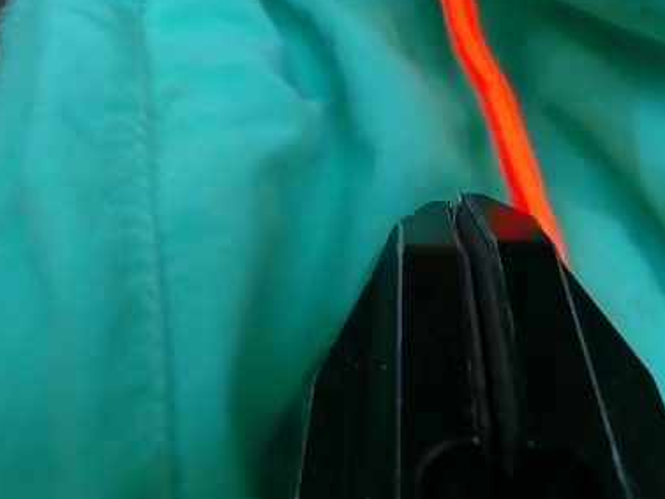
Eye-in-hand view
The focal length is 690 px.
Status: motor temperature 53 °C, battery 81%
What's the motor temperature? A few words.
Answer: 53 °C
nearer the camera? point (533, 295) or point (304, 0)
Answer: Closer: point (533, 295)
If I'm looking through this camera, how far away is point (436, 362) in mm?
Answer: 64 millimetres, roughly.
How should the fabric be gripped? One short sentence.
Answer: Pinch a loose fold gently and lift slowly so it doesn't snag.
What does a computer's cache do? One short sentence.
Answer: It keeps frequently used data close by so it can be reached faster.
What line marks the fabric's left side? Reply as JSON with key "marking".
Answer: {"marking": "stitched seam"}
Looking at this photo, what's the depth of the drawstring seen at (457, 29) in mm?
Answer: Maybe 113 millimetres.
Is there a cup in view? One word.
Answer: No
